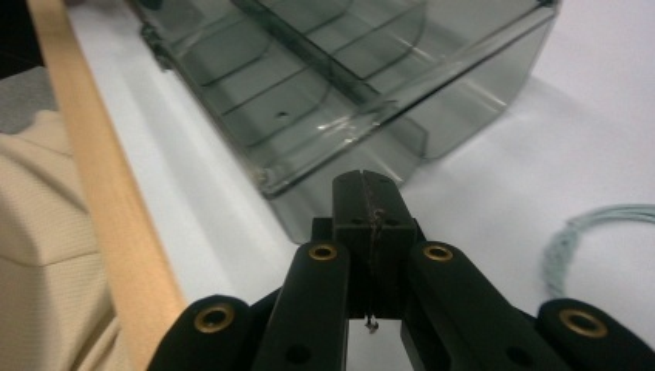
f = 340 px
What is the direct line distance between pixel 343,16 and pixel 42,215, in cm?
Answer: 22.3 cm.
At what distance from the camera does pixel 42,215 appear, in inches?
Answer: 8.0 in.
